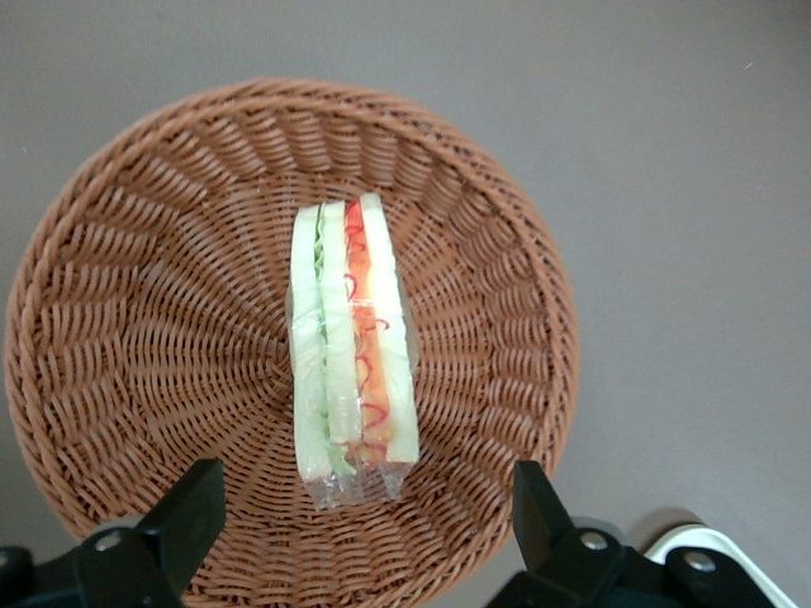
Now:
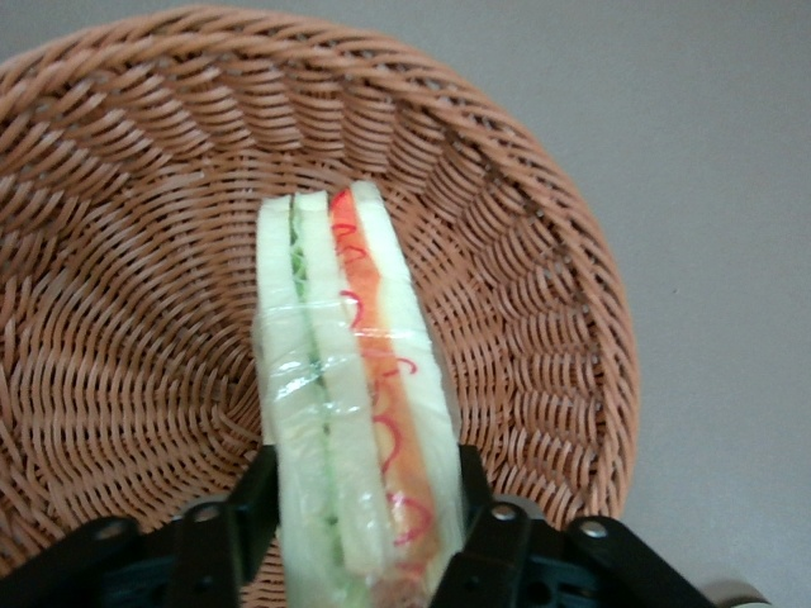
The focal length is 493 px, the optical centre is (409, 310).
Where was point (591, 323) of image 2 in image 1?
[540, 293]
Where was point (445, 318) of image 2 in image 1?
[437, 293]
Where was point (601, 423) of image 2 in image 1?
[551, 367]
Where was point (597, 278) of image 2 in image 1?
[544, 259]
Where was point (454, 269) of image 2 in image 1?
[444, 256]
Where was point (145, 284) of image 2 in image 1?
[218, 270]
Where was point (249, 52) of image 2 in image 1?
[296, 107]
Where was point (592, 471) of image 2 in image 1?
[545, 403]
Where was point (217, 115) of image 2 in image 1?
[271, 149]
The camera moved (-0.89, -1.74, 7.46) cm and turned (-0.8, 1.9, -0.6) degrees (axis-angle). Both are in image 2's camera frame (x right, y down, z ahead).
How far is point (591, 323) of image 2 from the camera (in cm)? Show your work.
Same point in image 1: (540, 293)
Lens distortion: small
Corrected for the turn = (540, 293) rotated by (0.8, -1.9, 0.6) degrees = (523, 288)
Disparity in x = 523 - 591 = -68 px
Pixels from centre = 523 - 409 = 114 px
Depth = (focal length * move right - pixels from centre * move ahead) / disparity = (493 * (-0.89) - 114 * 7.46) / (-68) = (-438.77 - 850.44) / (-68) = -1289.21 / (-68) = 19.0 cm
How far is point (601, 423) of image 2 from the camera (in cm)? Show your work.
Same point in image 1: (551, 367)
Lens distortion: small
Corrected for the turn = (551, 367) rotated by (0.8, -1.9, 0.6) degrees = (533, 361)
Disparity in x = 533 - 601 = -68 px
Pixels from centre = 533 - 409 = 124 px
Depth = (focal length * move right - pixels from centre * move ahead) / disparity = (493 * (-0.89) - 124 * 7.46) / (-68) = (-438.77 - 925.04) / (-68) = -1363.81 / (-68) = 20.1 cm
